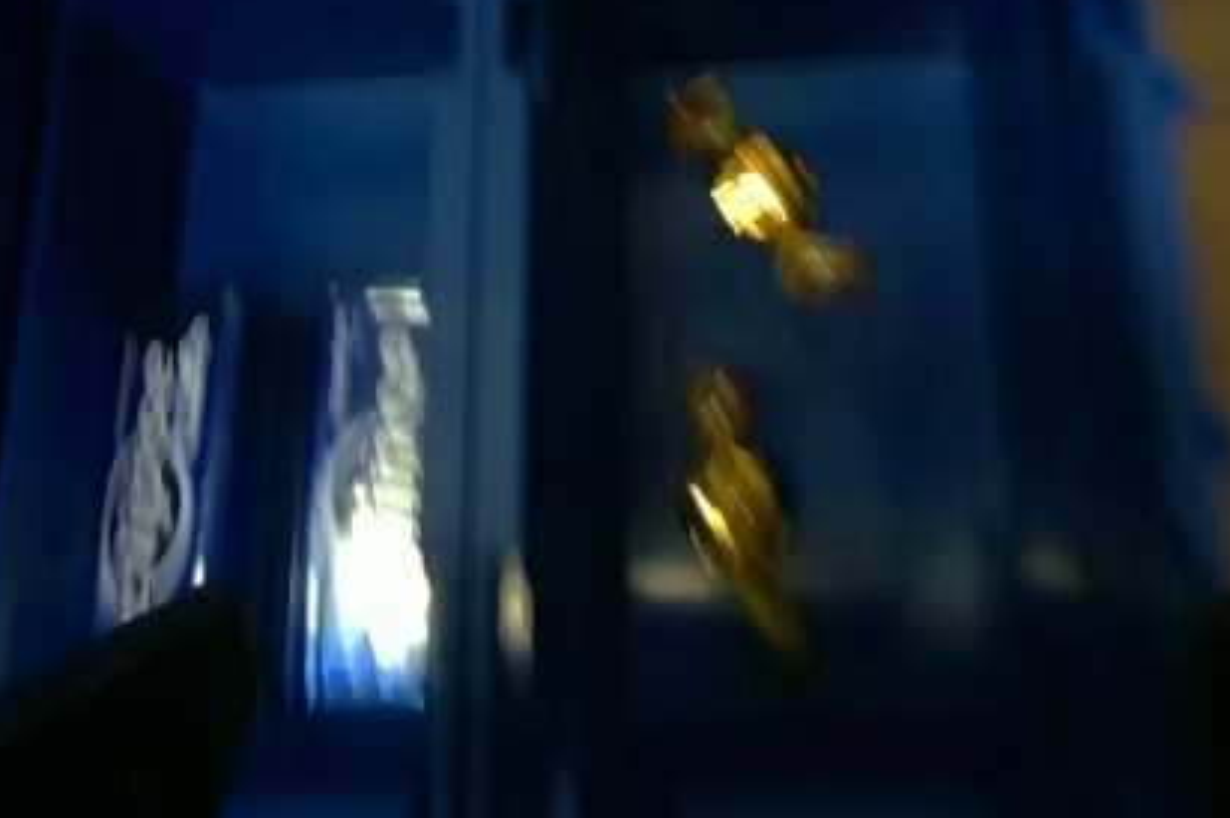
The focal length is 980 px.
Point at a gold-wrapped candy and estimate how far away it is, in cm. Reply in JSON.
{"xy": [765, 189], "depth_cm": 20.9}
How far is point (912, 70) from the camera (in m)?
0.226
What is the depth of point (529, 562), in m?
0.131
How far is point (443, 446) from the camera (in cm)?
13.1
